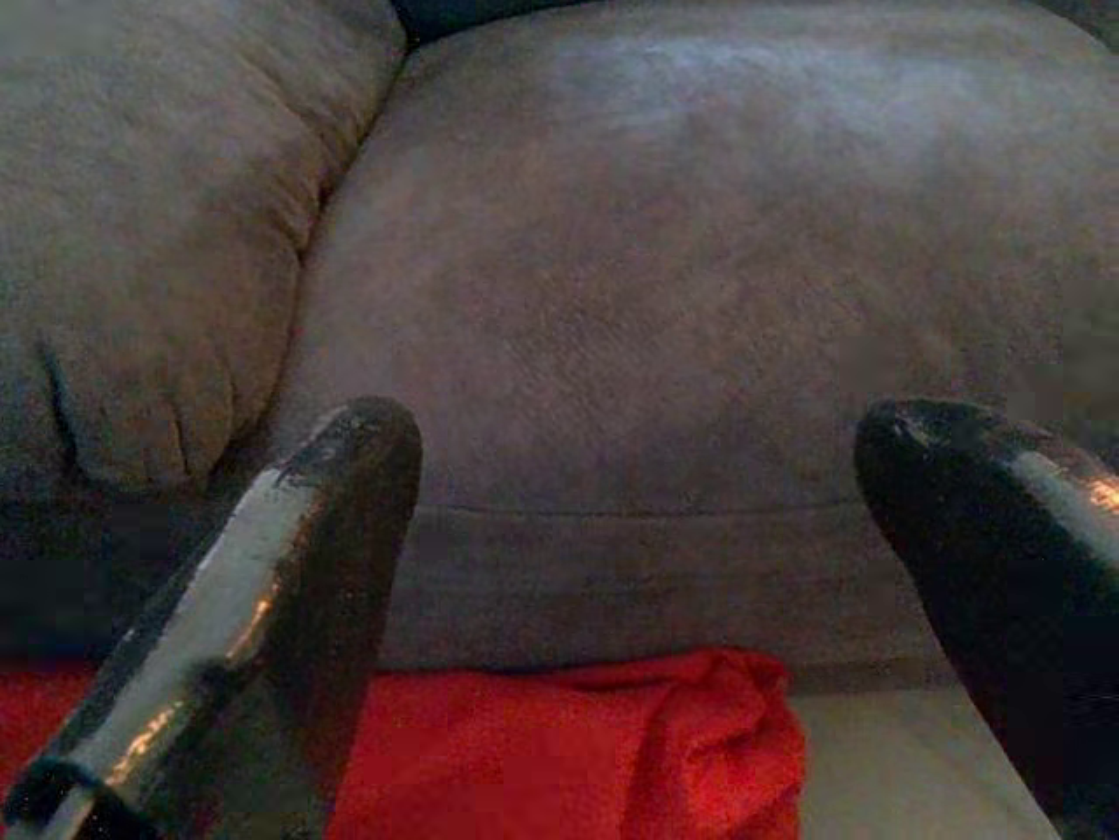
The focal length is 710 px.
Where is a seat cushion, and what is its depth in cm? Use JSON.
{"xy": [639, 244], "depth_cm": 33.6}
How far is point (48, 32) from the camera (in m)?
0.30
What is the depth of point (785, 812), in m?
0.33
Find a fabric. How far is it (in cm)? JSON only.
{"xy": [180, 135], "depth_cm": 30.1}
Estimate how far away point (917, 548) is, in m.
0.09
